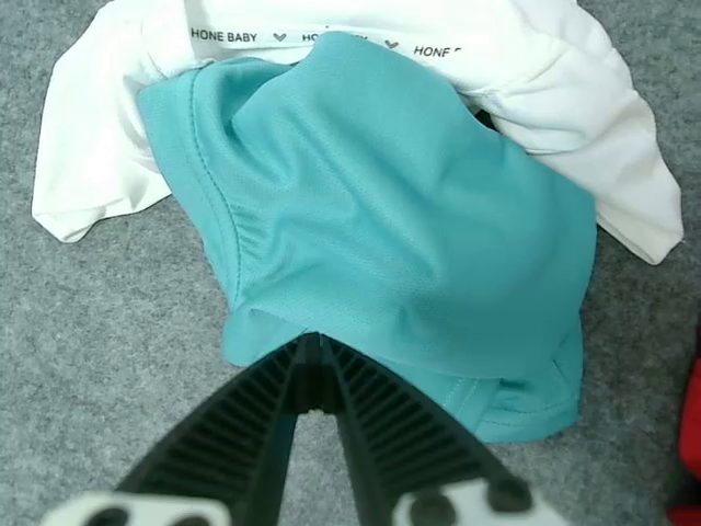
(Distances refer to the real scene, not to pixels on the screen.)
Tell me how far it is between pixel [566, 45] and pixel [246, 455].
That's roughly 17.7 cm.
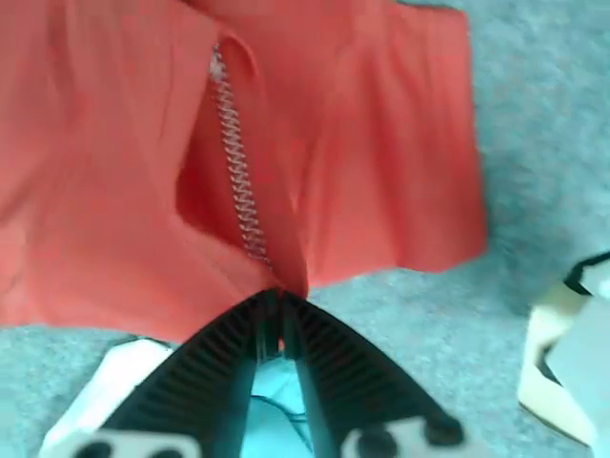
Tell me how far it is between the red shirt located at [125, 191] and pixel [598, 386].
That's roughly 20.7 cm.
